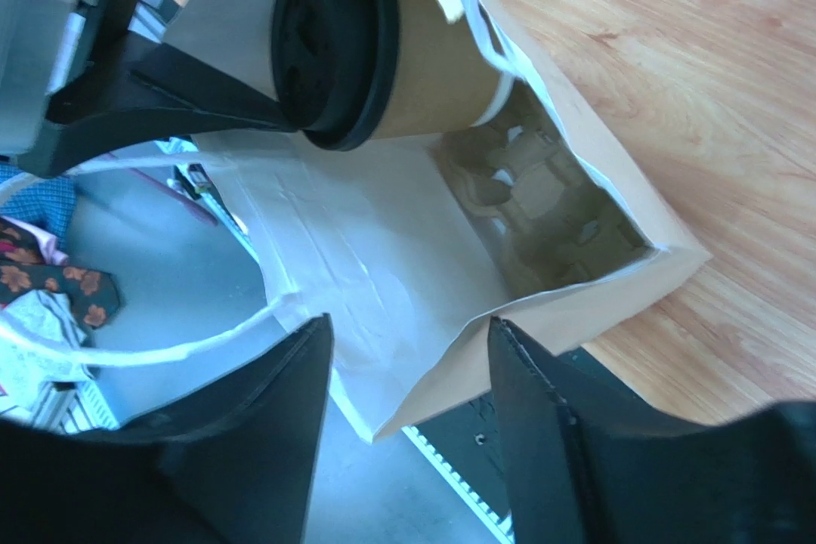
How far forward, along the gripper's axis, is the carrier @ (x=534, y=204) from the tips of the jaws? Report lengths in mm. Answer: ~180 millimeters
left/right distance from the fingertips to the carrier @ (x=534, y=204)
Report lengths in mm. Answer: Right: 90 millimeters
How far are the fingers' ends from the cup @ (x=387, y=68)? Report lengths in mm. Answer: ~104 millimeters
